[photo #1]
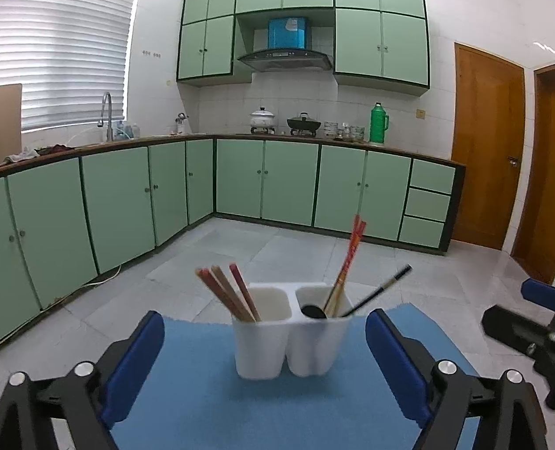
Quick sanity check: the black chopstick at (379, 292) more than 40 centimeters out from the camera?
No
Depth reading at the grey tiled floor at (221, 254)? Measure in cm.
Approx. 180.4 centimeters
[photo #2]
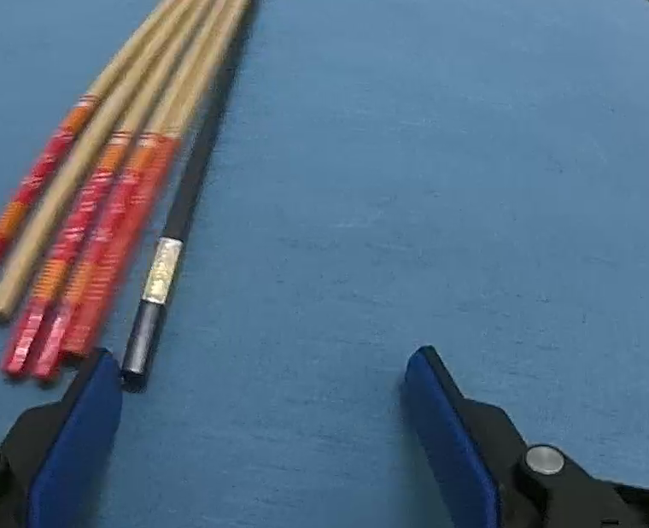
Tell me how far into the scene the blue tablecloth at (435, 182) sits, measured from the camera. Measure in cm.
Approx. 17.1 centimeters
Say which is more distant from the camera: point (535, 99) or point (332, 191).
Point (535, 99)
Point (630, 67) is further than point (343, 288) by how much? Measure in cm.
Approx. 9.9 centimeters
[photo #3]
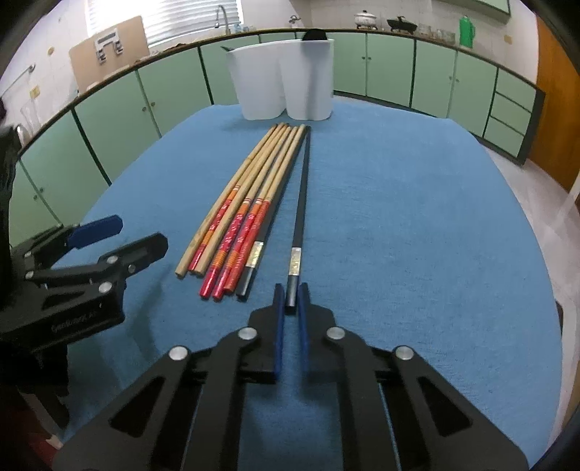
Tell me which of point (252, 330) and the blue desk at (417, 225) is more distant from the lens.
The blue desk at (417, 225)
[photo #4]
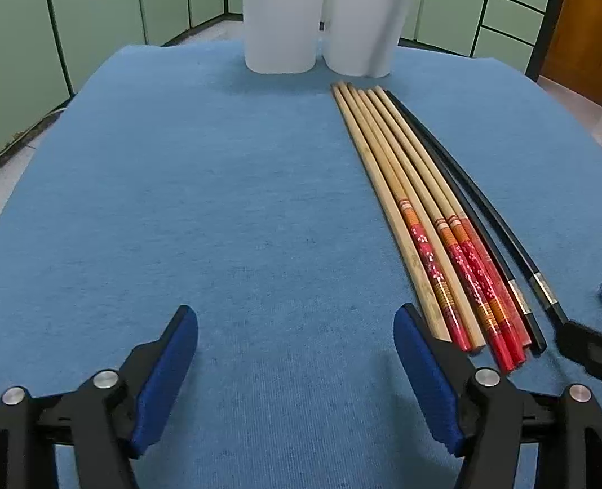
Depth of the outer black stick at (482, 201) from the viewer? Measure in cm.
Approx. 19.3 centimeters
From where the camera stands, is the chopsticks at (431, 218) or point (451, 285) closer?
Point (451, 285)
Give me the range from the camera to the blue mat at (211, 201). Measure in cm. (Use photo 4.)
Approx. 18.2 centimeters
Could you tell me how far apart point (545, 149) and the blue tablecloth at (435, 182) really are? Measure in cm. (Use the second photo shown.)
Approx. 5.5 centimeters
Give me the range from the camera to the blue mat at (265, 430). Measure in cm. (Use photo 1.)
Approx. 25.7 centimeters
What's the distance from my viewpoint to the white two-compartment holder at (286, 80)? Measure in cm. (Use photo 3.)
Approx. 24.8 centimeters
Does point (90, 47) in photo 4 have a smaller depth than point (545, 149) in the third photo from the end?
No
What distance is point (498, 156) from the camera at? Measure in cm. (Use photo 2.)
Approx. 18.2 centimeters
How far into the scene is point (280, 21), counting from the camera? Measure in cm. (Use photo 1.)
Approx. 195.9 centimeters
